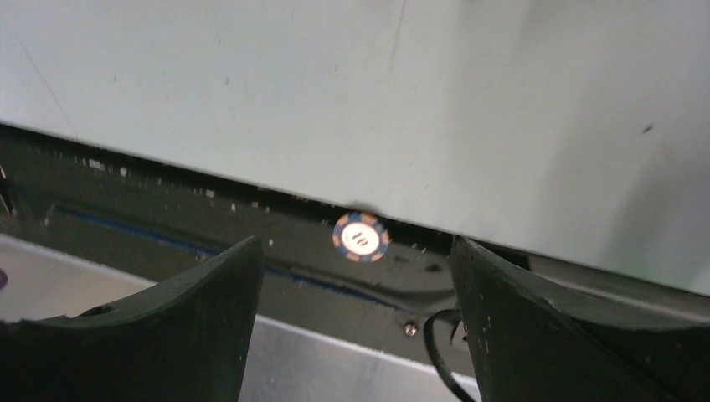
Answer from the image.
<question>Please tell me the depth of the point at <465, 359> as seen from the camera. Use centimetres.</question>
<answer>~29.0 centimeters</answer>
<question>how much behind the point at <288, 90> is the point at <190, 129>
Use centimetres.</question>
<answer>~3.3 centimeters</answer>
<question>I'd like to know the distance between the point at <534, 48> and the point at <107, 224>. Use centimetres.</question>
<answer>~35.3 centimeters</answer>
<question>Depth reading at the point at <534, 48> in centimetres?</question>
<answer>~17.2 centimeters</answer>
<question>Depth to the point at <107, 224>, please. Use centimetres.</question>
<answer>~31.7 centimeters</answer>
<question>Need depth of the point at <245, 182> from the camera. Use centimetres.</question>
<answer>~26.2 centimeters</answer>
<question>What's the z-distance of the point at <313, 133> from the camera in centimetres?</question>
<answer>~22.5 centimeters</answer>
